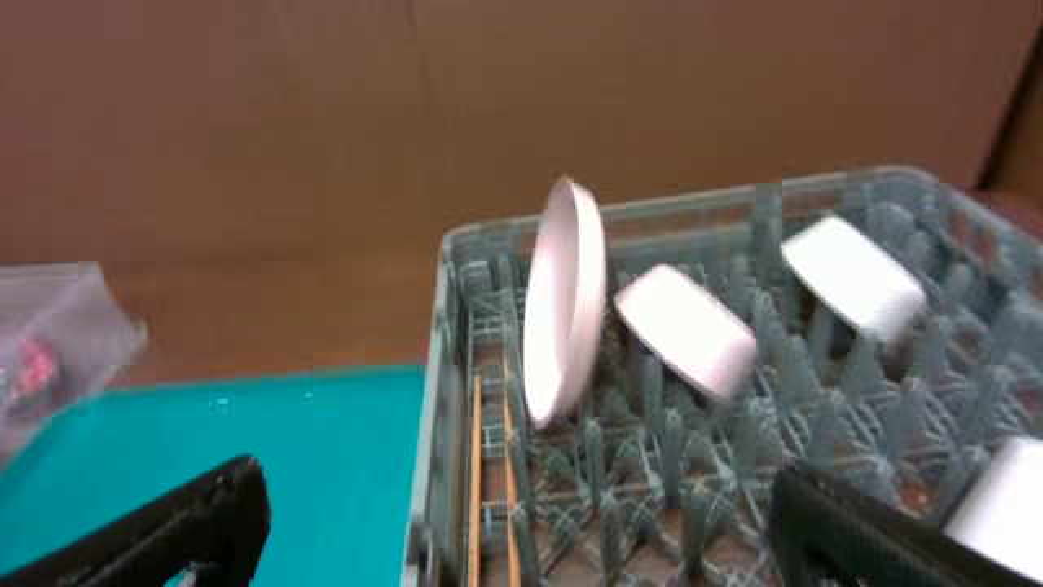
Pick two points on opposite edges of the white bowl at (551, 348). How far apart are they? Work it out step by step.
Actual size ≈ 16.2 cm
Edge pixels: (550, 421), (580, 186)
Apparent size = √((580 - 550)² + (421 - 186)²) = 237 px
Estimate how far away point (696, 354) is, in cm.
37.0
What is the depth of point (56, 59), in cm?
63.2
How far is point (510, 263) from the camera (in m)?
0.580
